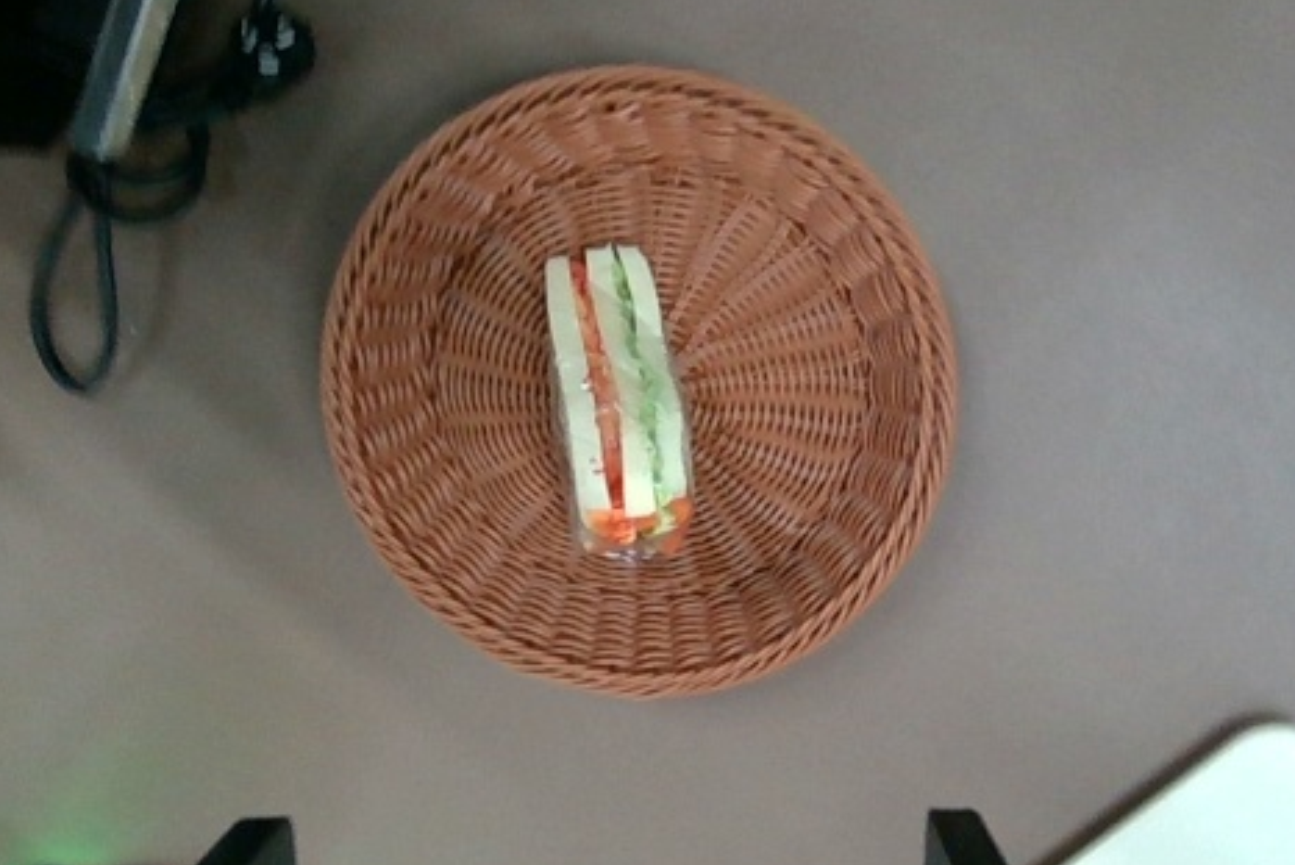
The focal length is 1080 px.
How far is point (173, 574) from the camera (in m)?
0.593
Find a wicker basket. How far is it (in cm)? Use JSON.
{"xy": [812, 529], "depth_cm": 54.7}
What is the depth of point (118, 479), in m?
0.581
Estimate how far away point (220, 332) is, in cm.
55.7
